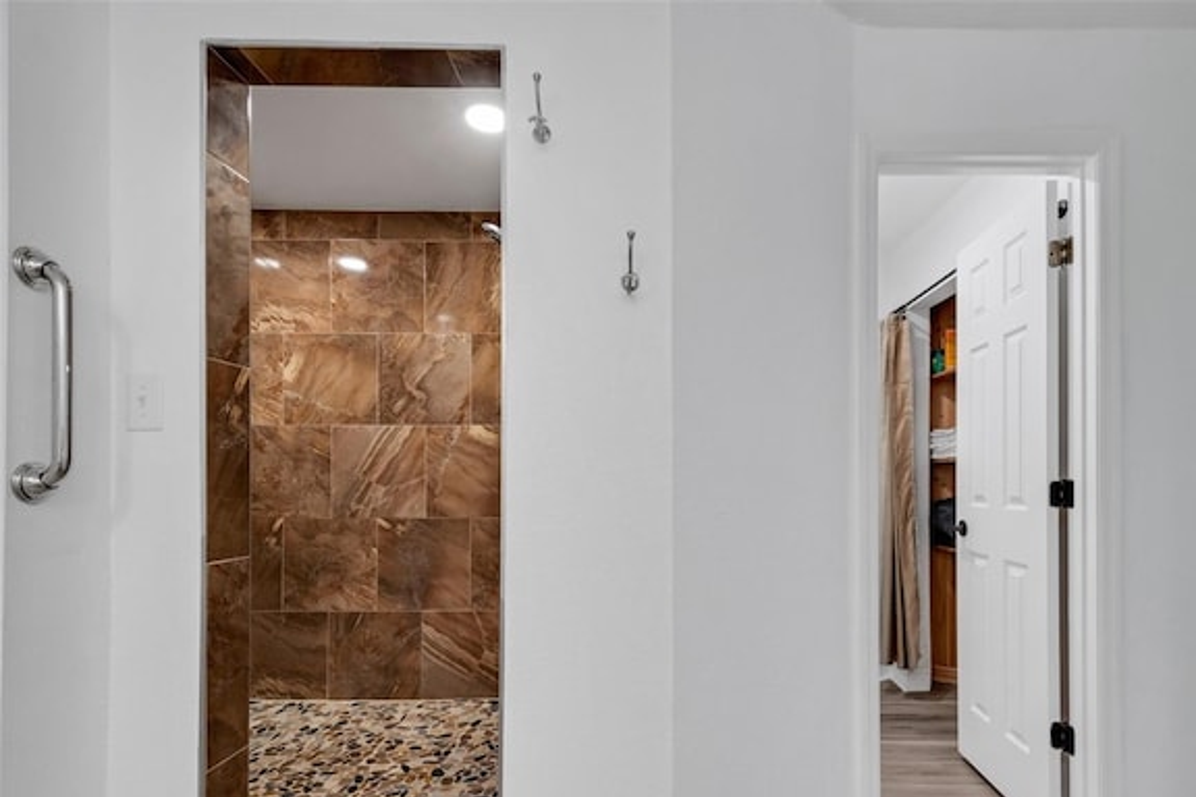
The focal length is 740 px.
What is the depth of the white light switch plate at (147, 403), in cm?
177.1
